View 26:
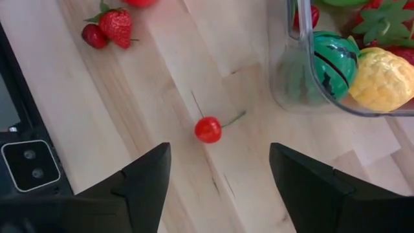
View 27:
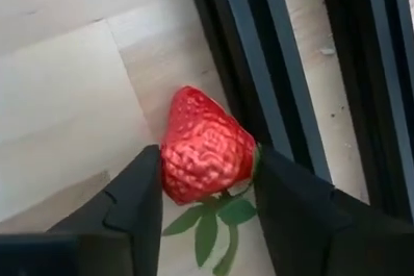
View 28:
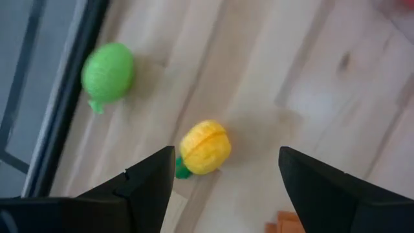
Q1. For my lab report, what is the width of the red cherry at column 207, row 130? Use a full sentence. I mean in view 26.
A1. Width-wise, the red cherry at column 207, row 130 comes in at 0.025m.

